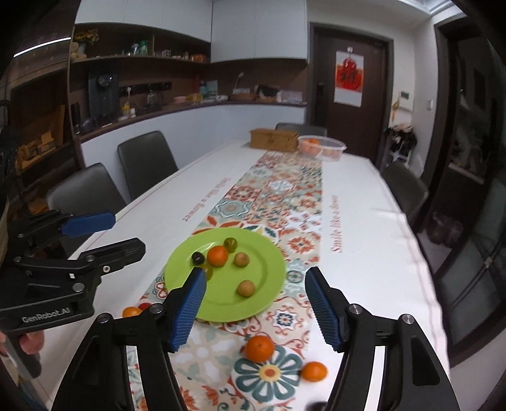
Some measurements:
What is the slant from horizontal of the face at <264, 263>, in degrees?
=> 27
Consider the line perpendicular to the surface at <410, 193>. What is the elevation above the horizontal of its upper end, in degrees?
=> 26
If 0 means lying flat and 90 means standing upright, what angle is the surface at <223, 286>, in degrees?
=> 0
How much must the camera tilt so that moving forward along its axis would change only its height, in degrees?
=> 58
